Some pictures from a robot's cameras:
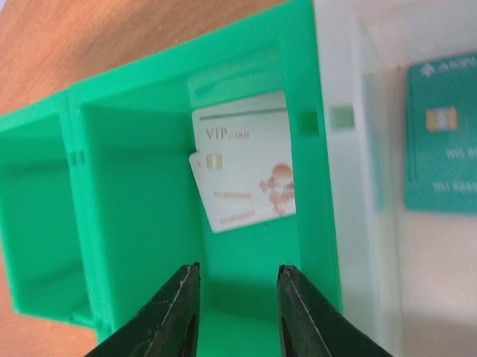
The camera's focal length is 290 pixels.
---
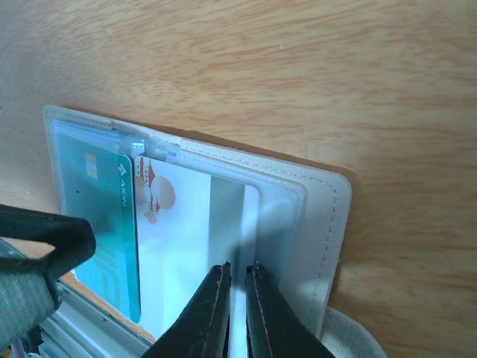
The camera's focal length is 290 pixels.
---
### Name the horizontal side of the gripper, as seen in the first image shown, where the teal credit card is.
Right.

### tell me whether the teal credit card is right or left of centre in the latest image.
Left.

